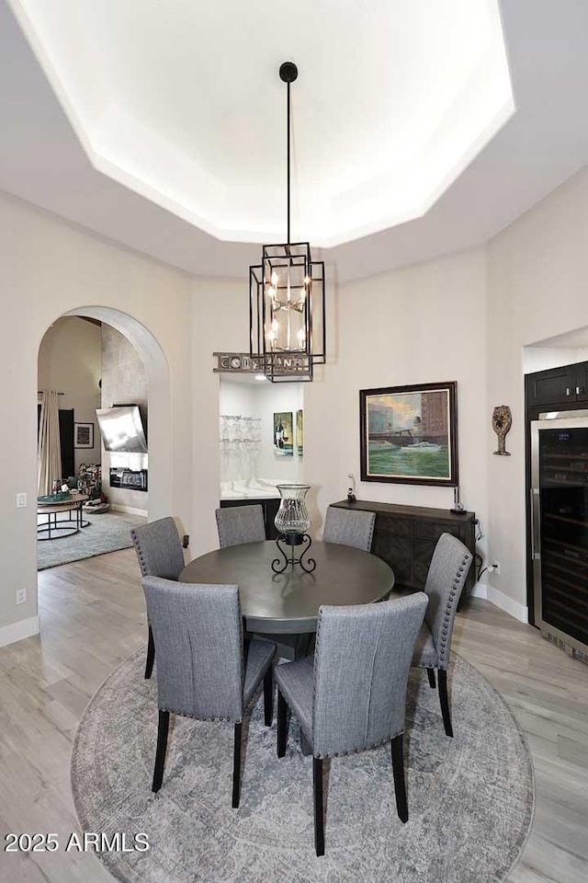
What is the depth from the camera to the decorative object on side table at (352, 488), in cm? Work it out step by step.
Opposite edges: (350, 473), (351, 503)
Physical span across the view ≈ 33.1 cm
Span in the image = sqrt((351 - 350)^2 + (503 - 473)^2) = 30 px
Focal length ≈ 420 px
Distance from the camera = focal length * physical span / span in the image = 420 * 33.1 / 30 = 463.4 cm
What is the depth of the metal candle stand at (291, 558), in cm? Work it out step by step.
Opposite edges: (271, 563), (316, 563)
Physical span across the view ≈ 28.4 cm
Span in the image = 316 - 271 = 45 px
Distance from the camera = focal length * physical span / span in the image = 420 * 28.4 / 45 = 265.1 cm
